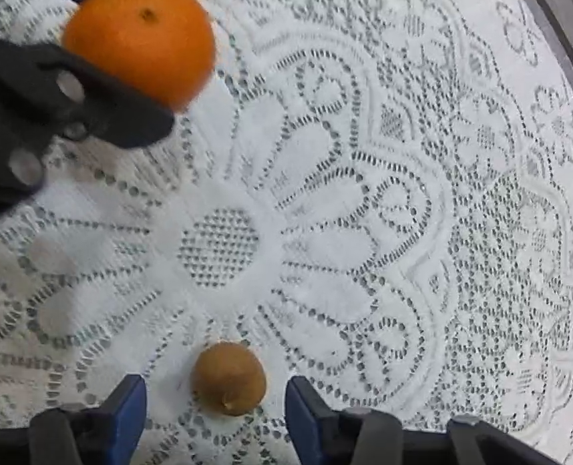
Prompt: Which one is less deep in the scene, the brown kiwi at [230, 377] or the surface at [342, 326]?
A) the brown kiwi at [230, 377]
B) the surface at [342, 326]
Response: A

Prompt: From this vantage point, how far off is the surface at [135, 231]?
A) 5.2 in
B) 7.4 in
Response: B

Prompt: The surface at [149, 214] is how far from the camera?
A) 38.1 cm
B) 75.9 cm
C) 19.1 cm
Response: C

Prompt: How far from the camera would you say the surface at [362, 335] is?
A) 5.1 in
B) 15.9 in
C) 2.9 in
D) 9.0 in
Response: D

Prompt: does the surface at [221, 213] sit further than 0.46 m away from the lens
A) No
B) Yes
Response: A

